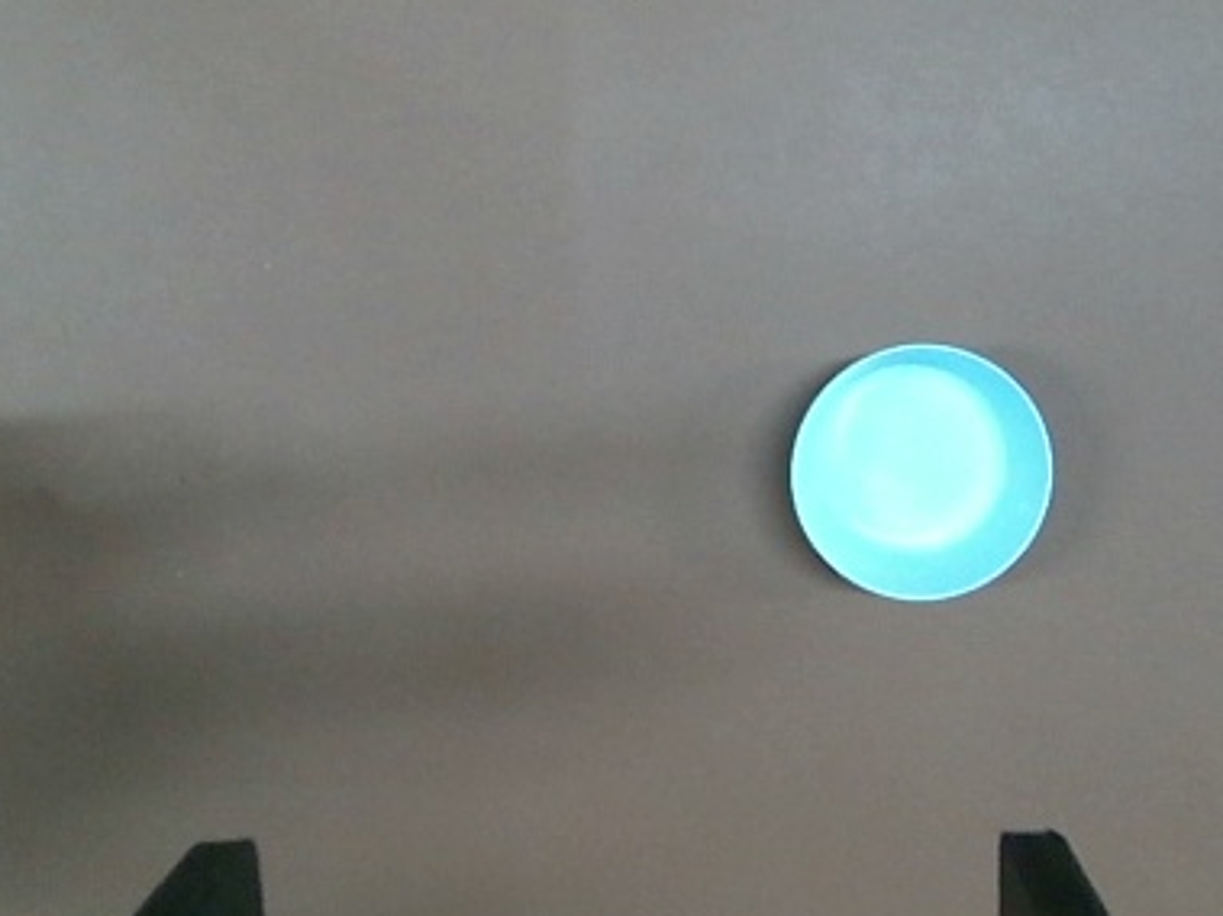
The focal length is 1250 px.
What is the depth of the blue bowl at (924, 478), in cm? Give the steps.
Real size ~ 12.3 cm
Edge pixels: (788, 474), (1053, 474)
Size in pixels = 1053 - 788 = 265 px
Depth = focal length * real size / size in pixels = 1250 * 12.3 / 265 = 58.0 cm
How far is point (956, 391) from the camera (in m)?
0.601
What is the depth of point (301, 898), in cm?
65.1
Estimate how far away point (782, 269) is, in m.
0.606
